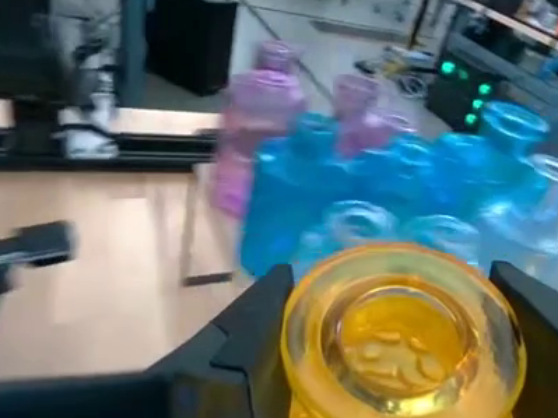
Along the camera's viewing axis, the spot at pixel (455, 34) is 3.43m out.
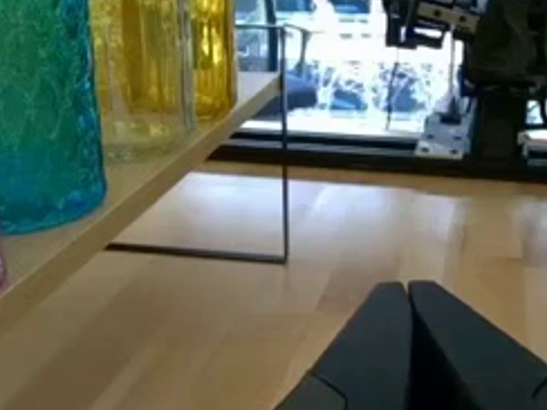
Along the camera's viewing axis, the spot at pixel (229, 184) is 0.74m out.
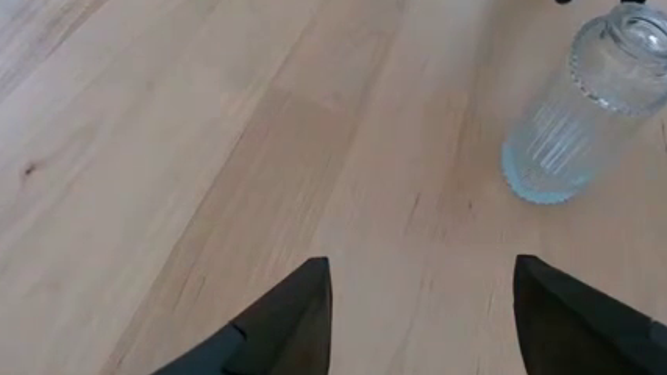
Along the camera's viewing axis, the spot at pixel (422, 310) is 0.20m out.
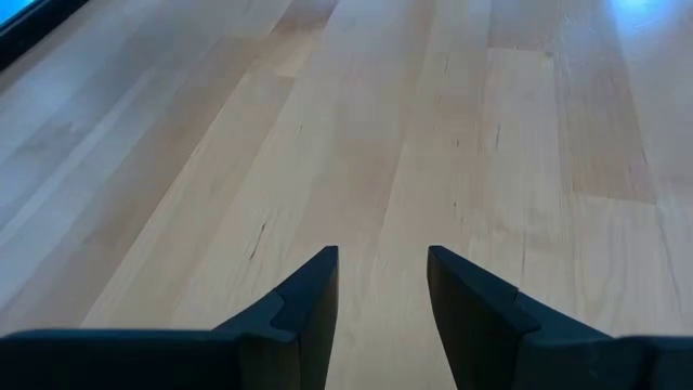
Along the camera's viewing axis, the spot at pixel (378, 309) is 0.17m out.
